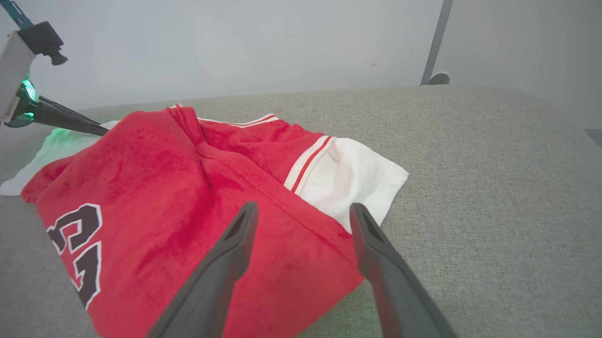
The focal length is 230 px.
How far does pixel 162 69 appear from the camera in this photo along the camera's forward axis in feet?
1.649

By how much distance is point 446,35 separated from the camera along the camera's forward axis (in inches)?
18.37

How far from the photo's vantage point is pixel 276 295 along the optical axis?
0.483 ft

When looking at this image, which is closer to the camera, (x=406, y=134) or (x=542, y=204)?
(x=542, y=204)

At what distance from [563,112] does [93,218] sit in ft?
1.653

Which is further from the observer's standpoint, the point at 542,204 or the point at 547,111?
the point at 547,111

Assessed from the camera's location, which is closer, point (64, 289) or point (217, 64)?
point (64, 289)

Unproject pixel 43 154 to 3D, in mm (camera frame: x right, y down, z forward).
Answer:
(-356, -19, 308)

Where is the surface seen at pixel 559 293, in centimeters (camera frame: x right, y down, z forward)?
(17.9, 8.6, 15.1)

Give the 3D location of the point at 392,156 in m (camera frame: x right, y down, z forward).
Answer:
(0.092, -0.012, 0.236)

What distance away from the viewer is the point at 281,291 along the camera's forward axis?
14.9cm

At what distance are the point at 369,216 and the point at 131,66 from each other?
2.025ft

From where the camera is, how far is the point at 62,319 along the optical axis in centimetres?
17.4

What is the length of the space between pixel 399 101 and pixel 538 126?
0.154 metres

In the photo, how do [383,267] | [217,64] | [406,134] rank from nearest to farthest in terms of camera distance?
[383,267] → [406,134] → [217,64]

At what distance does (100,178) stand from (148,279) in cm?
10.7

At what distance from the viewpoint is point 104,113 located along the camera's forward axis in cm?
38.6

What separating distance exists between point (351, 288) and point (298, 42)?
437 mm

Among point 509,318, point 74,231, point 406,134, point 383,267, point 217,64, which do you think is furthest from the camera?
point 217,64

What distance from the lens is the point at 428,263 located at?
0.558 ft

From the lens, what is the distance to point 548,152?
0.228 meters

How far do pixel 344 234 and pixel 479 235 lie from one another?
110 millimetres

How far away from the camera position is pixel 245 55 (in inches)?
18.48
